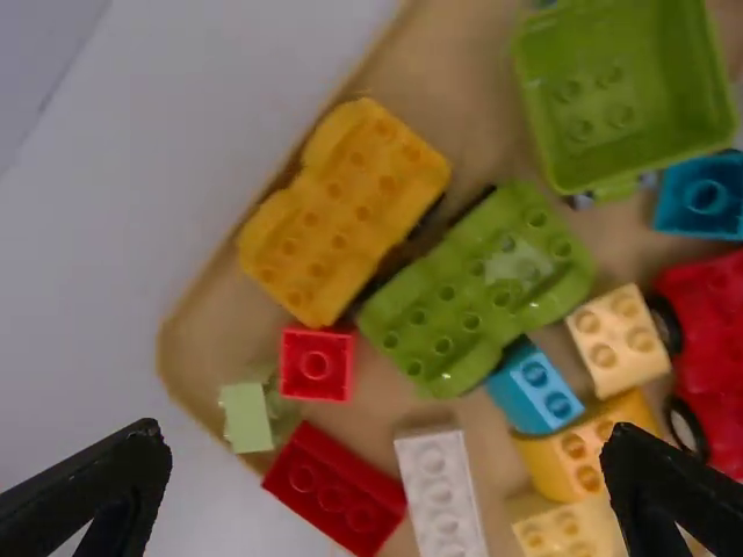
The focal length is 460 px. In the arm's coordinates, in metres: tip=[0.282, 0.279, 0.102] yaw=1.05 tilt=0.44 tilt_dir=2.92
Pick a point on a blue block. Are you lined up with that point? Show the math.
Blue block: at (536, 389)
Spot straight below the gripper: (416, 350)
Error right in the image ≈ 0.051 m
Error up in the image ≈ -0.015 m
Image right, in the arm's axes = (cos(yaw), sin(yaw)) = (cos(1.05), sin(1.05)) = (0.498, 0.867)
Image up, in the arm's axes = (-sin(yaw), cos(yaw)) = (-0.867, 0.498)
Move = error right × image right + error up × image up = 0.051 × (0.498, 0.867) + (-0.015) × (-0.867, 0.498) = (0.038, 0.037) m
New position = tip + move = (0.282, 0.279) + (0.038, 0.037) = (0.320, 0.316) m
Distance to move = √(0.038² + 0.037²) = 0.053 m
Lined up (within 0.02 m)? 0.053 ≥ 0.02, so no
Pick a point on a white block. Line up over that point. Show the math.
White block: at (444, 493)
Spot straight below the gripper: (416, 350)
Error right in the image ≈ 0.013 m
Error up in the image ≈ -0.072 m
Image right, in the arm's axes = (cos(yaw), sin(yaw)) = (cos(1.05), sin(1.05)) = (0.498, 0.867)
Image up, in the arm's axes = (-sin(yaw), cos(yaw)) = (-0.867, 0.498)
Move = error right × image right + error up × image up = 0.013 × (0.498, 0.867) + (-0.072) × (-0.867, 0.498) = (0.069, -0.025) m
New position = tip + move = (0.282, 0.279) + (0.069, -0.025) = (0.351, 0.254) m
Distance to move = √(0.069² + (-0.025)²) = 0.073 m
Already lined up (within 0.02 m)? 0.073 ≥ 0.02, so no
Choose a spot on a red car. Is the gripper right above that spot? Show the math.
Red car: at (714, 349)
Spot straight below the gripper: (416, 350)
Error right in the image ≈ 0.123 m
Error up in the image ≈ 0.003 m
Image right, in the arm's axes = (cos(yaw), sin(yaw)) = (cos(1.05), sin(1.05)) = (0.498, 0.867)
Image up, in the arm's axes = (-sin(yaw), cos(yaw)) = (-0.867, 0.498)
Move = error right × image right + error up × image up = 0.123 × (0.498, 0.867) + 0.003 × (-0.867, 0.498) = (0.059, 0.108) m
New position = tip + move = (0.282, 0.279) + (0.059, 0.108) = (0.341, 0.387) m
Distance to move = √(0.059² + 0.108²) = 0.123 m
Lined up (within 0.02 m)? 0.123 ≥ 0.02, so no
